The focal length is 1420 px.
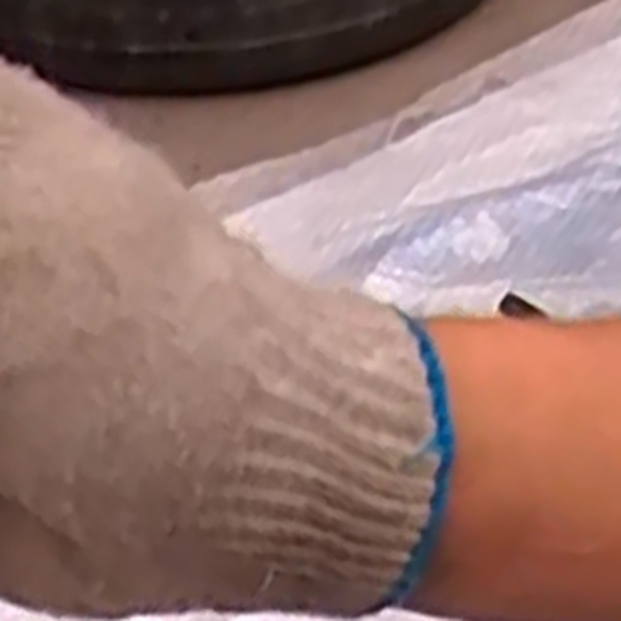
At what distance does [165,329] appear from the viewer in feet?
0.659

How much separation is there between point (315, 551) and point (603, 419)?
0.062 metres

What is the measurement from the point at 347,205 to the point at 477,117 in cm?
15.0

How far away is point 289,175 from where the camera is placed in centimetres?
111.3

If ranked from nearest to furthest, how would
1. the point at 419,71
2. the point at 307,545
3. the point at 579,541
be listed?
the point at 307,545, the point at 579,541, the point at 419,71

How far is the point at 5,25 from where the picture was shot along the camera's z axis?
1.276m

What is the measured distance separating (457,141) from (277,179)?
0.149m

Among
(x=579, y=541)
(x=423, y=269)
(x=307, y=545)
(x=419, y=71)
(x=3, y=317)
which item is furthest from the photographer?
(x=419, y=71)

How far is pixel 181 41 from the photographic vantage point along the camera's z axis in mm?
1187

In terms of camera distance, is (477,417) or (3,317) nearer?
(3,317)

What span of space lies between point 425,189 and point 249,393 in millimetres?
903

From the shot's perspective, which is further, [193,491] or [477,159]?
[477,159]

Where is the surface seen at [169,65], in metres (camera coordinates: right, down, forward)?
(-0.120, -0.209, 1.212)

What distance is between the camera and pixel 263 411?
217mm

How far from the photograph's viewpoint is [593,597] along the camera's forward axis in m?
0.281

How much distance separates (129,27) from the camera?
1171 millimetres

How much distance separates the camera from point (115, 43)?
3.906ft

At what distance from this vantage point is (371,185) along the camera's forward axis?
1111mm

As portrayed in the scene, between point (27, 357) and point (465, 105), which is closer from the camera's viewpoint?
point (27, 357)

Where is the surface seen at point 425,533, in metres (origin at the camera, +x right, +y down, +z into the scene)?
(0.020, 0.039, 0.249)

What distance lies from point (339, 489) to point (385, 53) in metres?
1.046

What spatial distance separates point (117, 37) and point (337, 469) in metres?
0.997

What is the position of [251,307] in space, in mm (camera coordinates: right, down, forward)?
(-9, 0, 217)
